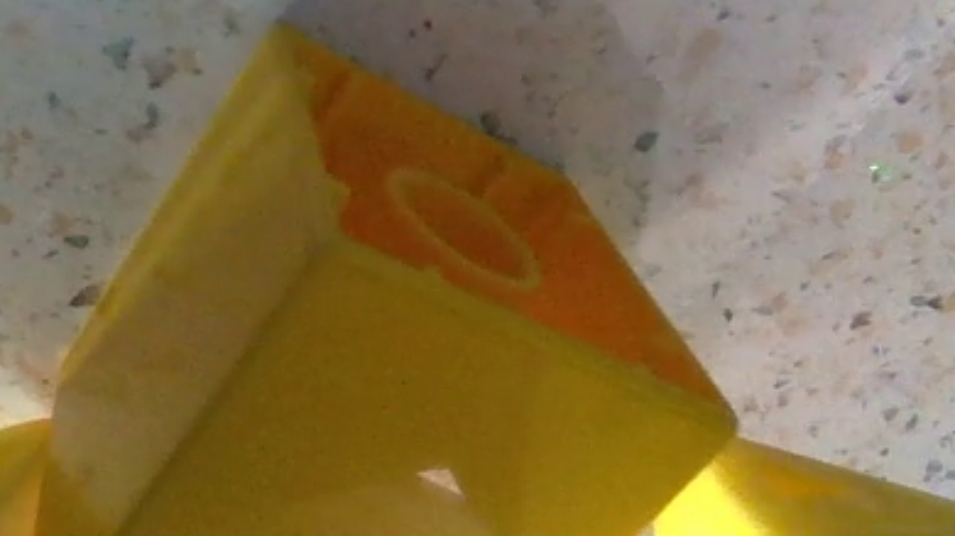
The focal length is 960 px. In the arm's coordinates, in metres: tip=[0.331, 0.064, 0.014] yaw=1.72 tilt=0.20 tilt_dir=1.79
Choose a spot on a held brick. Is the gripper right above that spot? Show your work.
Held brick: pixel (317, 495)
Going straight down, the gripper lands at: (375, 478)
Error right in the image ≈ -0.008 m
Error up in the image ≈ 0.021 m
Image right, in the arm's axes = (cos(yaw), sin(yaw)) = (cos(1.72), sin(1.72)) = (-0.149, 0.989)
Image up, in the arm's axes = (-sin(yaw), cos(yaw)) = (-0.989, -0.149)
Move = error right · image right + error up · image up = -0.008 · (-0.149, 0.989) + 0.021 · (-0.989, -0.149) = (-0.020, -0.011) m
Goal = tip + move = (0.331, 0.064) + (-0.020, -0.011) = (0.311, 0.053) m
Distance to move = √((-0.020)² + (-0.011)²) = 0.023 m
Lined up (within 0.02 m)? 0.023 ≥ 0.02, so no
